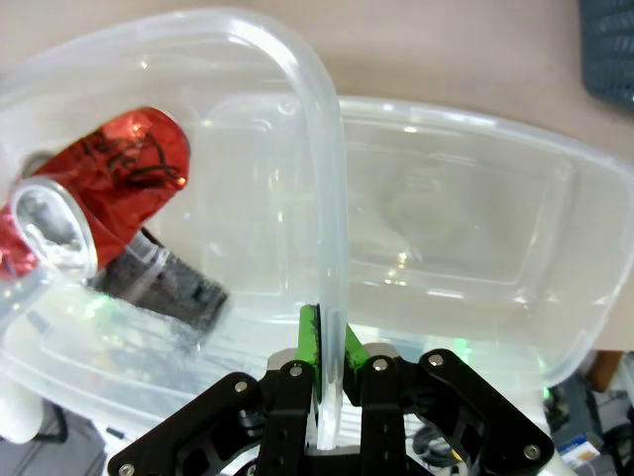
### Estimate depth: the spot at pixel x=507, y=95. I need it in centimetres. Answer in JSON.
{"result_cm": 25.4}

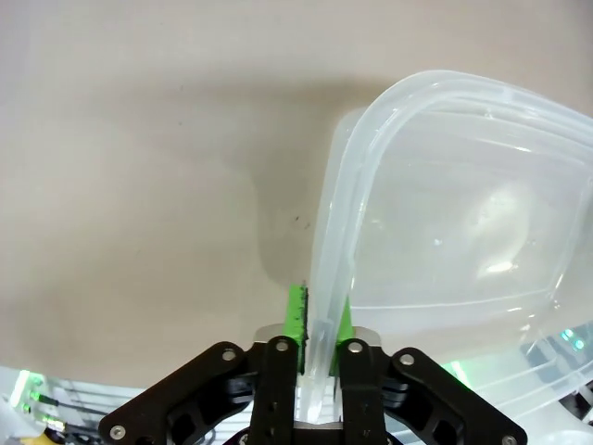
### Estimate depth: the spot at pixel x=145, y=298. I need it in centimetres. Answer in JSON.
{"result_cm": 21.3}

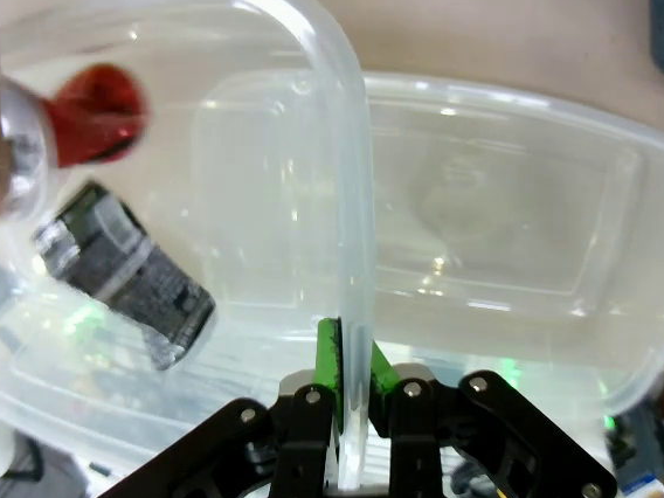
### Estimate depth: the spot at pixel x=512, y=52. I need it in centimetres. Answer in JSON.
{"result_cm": 25.5}

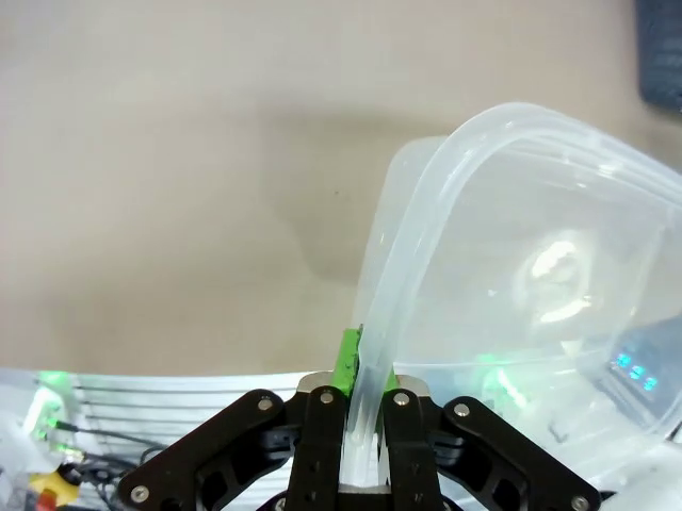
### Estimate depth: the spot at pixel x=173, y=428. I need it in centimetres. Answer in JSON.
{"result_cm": 49.9}

